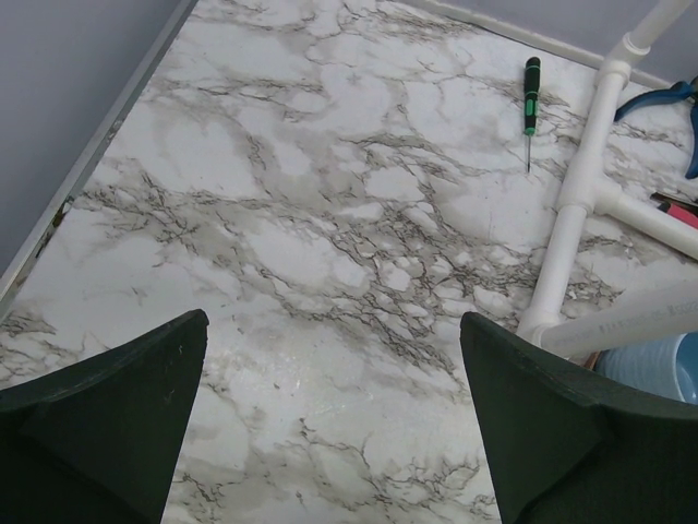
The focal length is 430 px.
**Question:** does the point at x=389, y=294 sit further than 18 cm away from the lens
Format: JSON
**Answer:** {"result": true}

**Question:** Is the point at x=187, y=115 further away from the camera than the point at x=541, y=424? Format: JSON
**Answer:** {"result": true}

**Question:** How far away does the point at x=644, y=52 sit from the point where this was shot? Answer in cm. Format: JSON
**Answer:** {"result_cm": 47.6}

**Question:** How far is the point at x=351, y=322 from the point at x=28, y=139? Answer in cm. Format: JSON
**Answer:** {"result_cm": 32.0}

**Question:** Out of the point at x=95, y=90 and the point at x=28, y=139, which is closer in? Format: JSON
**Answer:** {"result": "point at x=28, y=139"}

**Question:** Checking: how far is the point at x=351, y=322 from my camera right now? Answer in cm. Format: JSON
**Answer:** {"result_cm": 37.0}

